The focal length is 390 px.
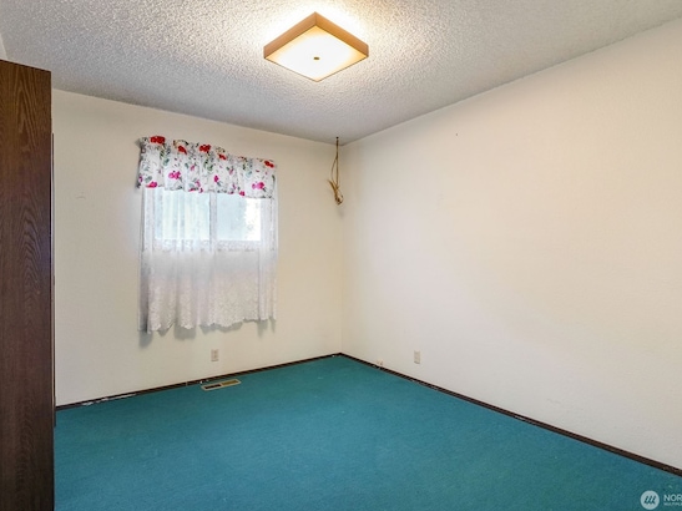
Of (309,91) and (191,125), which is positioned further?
(191,125)

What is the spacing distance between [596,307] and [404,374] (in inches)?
73.2

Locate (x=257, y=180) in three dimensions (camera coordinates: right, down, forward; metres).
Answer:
(-0.85, -0.76, 3.94)

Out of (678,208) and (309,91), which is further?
(309,91)

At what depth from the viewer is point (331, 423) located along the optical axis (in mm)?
2792

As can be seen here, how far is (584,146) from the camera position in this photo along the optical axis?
8.37 feet

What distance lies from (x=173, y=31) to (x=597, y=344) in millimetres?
3194

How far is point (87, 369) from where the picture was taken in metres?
3.11

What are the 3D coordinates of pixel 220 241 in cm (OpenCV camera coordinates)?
(-117, -14, 374)

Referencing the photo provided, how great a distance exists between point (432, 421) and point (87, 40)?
335 centimetres

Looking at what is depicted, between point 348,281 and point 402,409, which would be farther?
point 348,281

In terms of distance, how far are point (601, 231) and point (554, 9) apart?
51.8 inches

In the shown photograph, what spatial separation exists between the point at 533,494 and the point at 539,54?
2.59m

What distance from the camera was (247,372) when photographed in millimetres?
3945

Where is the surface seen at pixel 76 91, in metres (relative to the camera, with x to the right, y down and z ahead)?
(-2.09, -1.29, 3.04)

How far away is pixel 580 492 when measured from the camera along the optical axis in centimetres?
201

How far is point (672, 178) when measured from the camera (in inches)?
86.8

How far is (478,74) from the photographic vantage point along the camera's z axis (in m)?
2.82

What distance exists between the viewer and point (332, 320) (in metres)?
4.60

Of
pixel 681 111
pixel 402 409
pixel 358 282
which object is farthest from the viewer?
pixel 358 282

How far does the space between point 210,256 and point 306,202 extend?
4.15 ft

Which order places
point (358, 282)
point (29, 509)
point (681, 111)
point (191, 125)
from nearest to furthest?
point (29, 509) → point (681, 111) → point (191, 125) → point (358, 282)

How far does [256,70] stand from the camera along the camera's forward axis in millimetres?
2691
